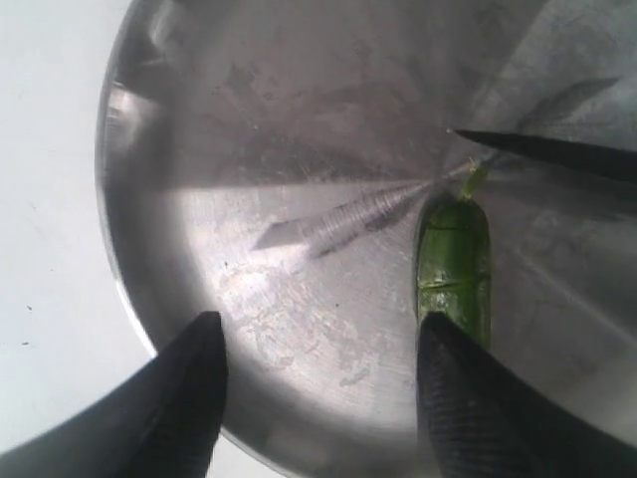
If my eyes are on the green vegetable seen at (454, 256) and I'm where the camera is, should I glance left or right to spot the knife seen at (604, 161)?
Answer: Right
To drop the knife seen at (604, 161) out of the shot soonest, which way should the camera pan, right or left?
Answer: Left
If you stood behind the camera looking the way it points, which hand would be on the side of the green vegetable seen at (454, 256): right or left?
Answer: Right
